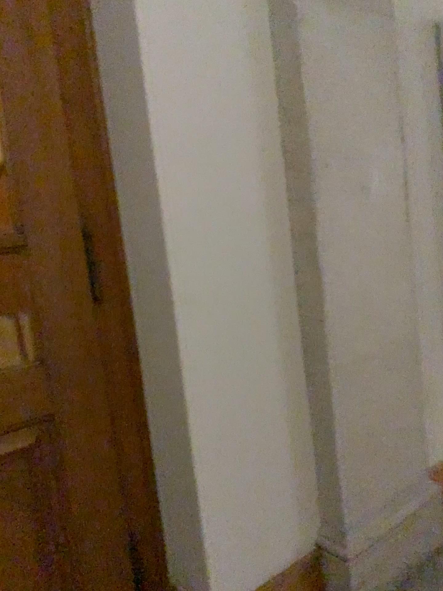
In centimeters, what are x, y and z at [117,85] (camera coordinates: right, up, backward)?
(-30, 58, -142)

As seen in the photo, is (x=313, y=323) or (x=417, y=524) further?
(x=417, y=524)

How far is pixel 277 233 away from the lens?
1.65m

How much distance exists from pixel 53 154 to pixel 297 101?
76cm

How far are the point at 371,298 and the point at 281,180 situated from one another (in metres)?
0.56

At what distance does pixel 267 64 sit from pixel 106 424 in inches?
49.6

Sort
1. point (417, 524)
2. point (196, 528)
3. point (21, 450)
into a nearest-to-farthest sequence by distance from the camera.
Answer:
point (21, 450)
point (196, 528)
point (417, 524)

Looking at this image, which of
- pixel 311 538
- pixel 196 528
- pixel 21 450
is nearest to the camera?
pixel 21 450

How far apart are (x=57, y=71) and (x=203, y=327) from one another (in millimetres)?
860

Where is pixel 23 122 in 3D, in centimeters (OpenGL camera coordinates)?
(-55, 46, -138)

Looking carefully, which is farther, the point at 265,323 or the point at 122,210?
the point at 265,323

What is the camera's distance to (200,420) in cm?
147

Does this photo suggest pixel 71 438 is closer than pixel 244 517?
Yes

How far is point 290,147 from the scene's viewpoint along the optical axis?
1.57 m

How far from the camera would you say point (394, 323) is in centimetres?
192

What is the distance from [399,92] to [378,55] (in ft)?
1.21

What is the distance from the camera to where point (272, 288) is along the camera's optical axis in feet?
5.42

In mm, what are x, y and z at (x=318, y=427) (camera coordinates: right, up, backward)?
(331, -466, -1670)

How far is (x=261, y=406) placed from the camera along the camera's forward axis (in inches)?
64.1

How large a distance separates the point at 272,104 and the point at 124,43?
50 cm

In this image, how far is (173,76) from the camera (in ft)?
4.54

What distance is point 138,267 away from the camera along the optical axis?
1.46 meters

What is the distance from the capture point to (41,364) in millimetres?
1410
